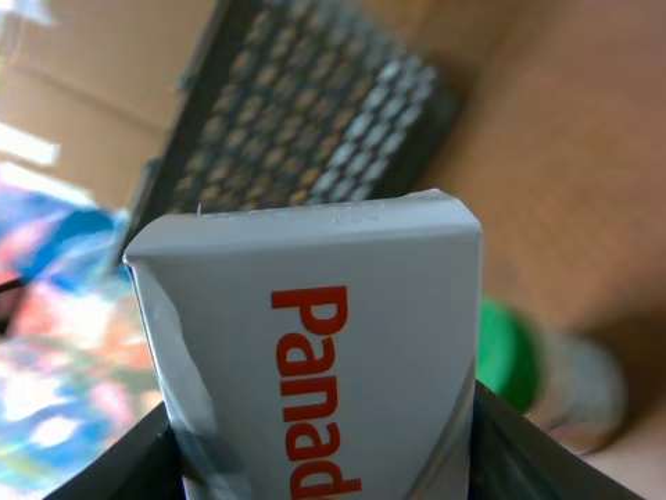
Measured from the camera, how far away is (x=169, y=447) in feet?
0.251

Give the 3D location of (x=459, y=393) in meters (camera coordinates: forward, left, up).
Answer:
(0.076, -0.021, -0.024)

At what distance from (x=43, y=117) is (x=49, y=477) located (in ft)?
3.670

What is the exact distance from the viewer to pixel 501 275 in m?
0.353

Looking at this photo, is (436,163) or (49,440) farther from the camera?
(49,440)

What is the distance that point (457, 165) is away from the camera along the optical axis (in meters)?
0.464

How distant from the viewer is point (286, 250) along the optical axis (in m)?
0.065

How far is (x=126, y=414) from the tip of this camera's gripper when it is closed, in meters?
1.346

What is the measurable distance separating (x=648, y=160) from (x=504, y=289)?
0.124 meters

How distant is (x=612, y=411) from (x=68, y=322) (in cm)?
114.6

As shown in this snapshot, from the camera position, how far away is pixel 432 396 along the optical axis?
0.075m

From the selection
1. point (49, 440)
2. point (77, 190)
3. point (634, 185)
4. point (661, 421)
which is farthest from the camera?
point (49, 440)

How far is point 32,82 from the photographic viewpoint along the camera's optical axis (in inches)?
30.98

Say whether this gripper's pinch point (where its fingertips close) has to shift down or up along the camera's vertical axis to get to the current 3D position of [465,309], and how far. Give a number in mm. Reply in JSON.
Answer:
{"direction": "up", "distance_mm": 25}

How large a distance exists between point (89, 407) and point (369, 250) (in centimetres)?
138.9

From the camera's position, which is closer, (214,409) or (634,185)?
(214,409)

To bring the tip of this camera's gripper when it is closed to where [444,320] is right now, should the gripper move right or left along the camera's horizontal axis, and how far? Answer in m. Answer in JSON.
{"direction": "right", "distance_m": 0.022}

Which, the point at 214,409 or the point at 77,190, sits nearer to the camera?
the point at 214,409

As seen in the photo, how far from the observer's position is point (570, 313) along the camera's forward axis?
287 mm

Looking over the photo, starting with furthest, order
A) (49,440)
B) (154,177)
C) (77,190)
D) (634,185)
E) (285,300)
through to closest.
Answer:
(49,440) → (77,190) → (154,177) → (634,185) → (285,300)

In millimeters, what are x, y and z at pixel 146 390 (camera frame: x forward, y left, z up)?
(1206, 510, -385)

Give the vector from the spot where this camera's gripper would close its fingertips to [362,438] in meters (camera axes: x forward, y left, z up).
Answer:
(-0.019, -0.009, 0.003)

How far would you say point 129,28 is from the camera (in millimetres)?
752

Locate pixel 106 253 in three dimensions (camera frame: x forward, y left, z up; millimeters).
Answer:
(981, 507, -8)

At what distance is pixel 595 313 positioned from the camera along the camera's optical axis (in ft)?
0.892

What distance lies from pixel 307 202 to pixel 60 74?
59.6cm

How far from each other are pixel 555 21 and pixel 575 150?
6.17 inches
